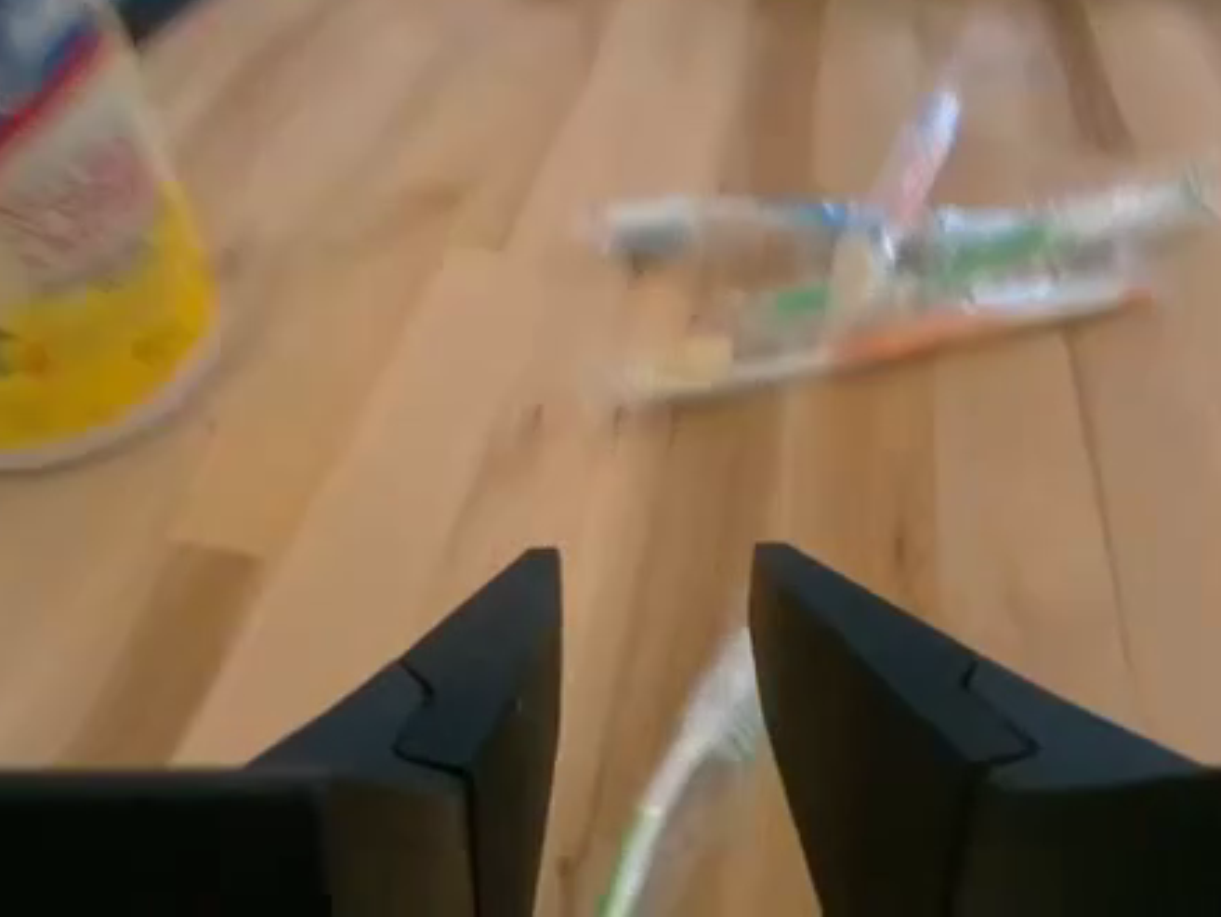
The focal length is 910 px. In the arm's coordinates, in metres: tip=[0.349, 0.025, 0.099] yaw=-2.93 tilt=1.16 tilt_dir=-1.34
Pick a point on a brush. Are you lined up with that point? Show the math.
Brush: at (678, 784)
Where the gripper would land, going straight down: (656, 902)
Gap right in the picture ≈ 0.006 m
Gap up in the picture ≈ 0.025 m
Picture right, in the arm's axes = (cos(yaw), sin(yaw)) = (cos(-2.93), sin(-2.93)) = (-0.978, -0.210)
Picture up, in the arm's axes = (-sin(yaw), cos(yaw)) = (0.210, -0.978)
Move = gap right · picture right + gap up · picture up = 0.006 · (-0.978, -0.210) + 0.025 · (0.210, -0.978) = (-0.001, -0.026) m
New position = tip + move = (0.349, 0.025) + (-0.001, -0.026) = (0.348, -0.001) m
Distance to move = √((-0.001)² + (-0.026)²) = 0.026 m
Lined up (within 0.02 m)? 0.026 ≥ 0.02, so no
